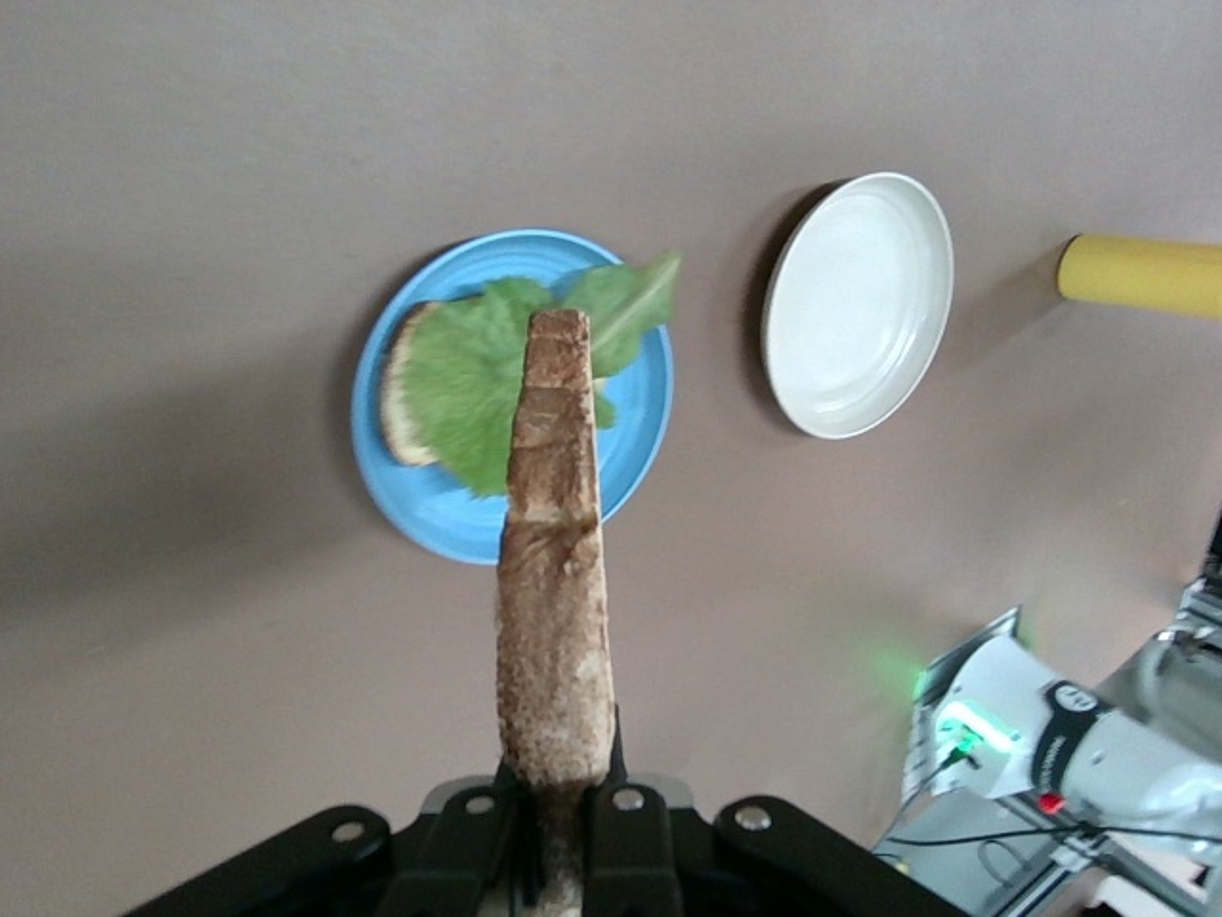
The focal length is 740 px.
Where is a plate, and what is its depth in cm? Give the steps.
Position in the image: (863, 277)
Edges: (825, 436), (890, 173)
Apparent size = √((890 - 825)² + (436 - 173)²) = 271 px
Physical size ≈ 19.7 cm
Depth = focal length · physical size / apparent size = 740 · 19.7 / 271 = 53.8 cm
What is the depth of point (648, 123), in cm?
43.8
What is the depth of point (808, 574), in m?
0.67
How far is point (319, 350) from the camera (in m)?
0.38
